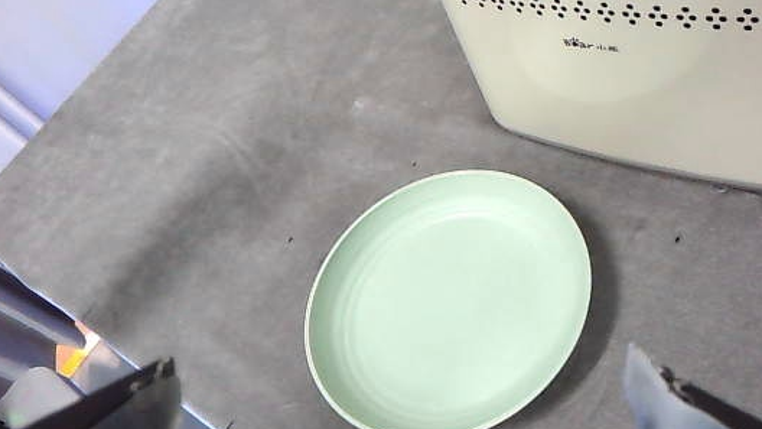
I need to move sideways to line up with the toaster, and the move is 13.2 centimetres right.
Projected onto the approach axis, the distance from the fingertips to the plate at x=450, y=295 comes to 28.4 centimetres.
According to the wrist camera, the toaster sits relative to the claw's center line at 5.3 centimetres up.
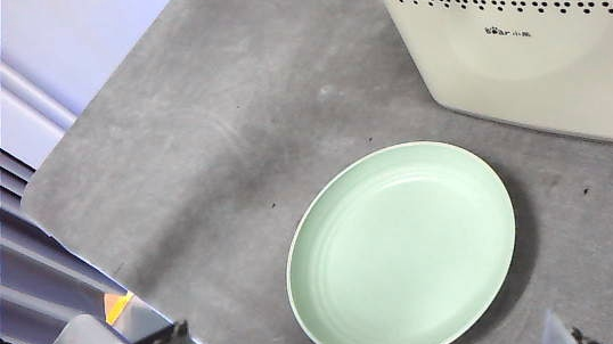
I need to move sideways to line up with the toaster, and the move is 14.0 centimetres right.
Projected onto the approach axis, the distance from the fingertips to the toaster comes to 20.9 centimetres.
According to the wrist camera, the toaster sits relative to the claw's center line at 6.3 centimetres up.
